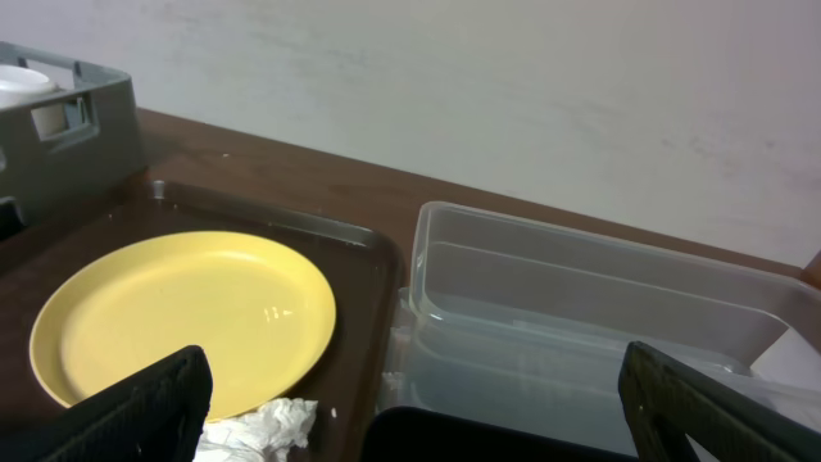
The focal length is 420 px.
### position of the cup wrt camera, x right, y down, z forward, units mm?
(-324, -124, 353)

